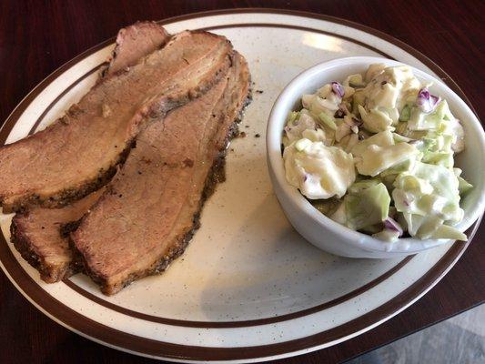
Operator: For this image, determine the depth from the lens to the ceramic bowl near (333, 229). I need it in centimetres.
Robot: 33.5 cm
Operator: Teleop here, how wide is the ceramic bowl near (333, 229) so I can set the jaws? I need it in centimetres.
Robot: 11.3 cm
